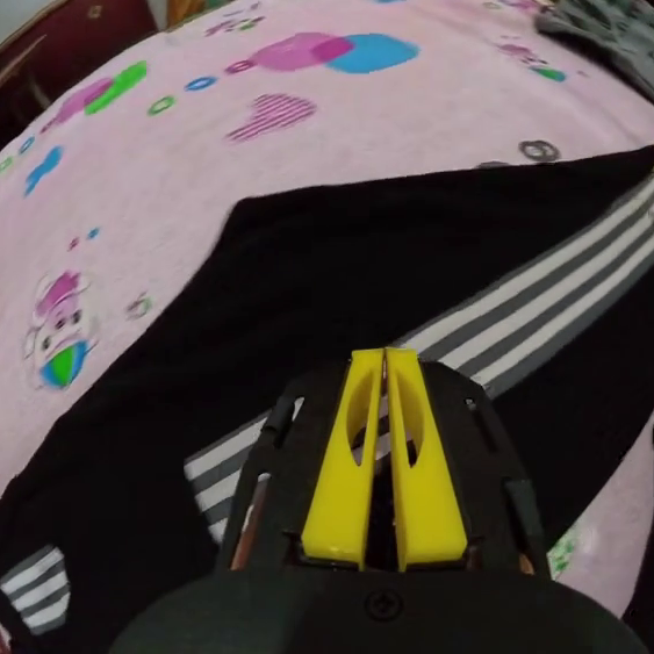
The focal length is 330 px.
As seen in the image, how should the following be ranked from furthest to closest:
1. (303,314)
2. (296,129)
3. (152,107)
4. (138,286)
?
1. (152,107)
2. (296,129)
3. (138,286)
4. (303,314)

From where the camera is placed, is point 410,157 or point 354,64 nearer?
point 410,157

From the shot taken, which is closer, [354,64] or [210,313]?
[210,313]

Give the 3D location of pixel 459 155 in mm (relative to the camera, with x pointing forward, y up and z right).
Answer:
(322, 198, 142)

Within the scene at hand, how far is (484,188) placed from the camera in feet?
0.88

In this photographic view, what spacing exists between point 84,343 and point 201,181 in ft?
0.69

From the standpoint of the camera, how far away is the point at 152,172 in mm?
363

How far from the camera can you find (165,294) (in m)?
0.29

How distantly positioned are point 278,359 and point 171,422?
9.8 cm

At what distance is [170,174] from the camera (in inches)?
13.98

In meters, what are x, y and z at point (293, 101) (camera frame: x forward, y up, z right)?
(0.380, 0.297, -0.053)

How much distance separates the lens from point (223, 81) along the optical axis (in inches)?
16.72

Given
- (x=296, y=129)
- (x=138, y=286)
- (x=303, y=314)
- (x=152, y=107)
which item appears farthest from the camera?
(x=152, y=107)

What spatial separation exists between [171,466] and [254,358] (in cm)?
10.6

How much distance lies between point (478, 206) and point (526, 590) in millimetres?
298

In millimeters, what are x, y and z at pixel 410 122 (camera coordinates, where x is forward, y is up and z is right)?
(347, 250, 93)

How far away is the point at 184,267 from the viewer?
0.993 feet

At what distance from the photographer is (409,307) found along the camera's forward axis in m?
0.24

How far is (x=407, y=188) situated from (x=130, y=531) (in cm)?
36.9

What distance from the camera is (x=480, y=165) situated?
1.003ft

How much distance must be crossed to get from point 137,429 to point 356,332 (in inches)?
7.50

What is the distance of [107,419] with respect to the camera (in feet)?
0.78

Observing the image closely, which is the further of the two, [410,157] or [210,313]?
[410,157]
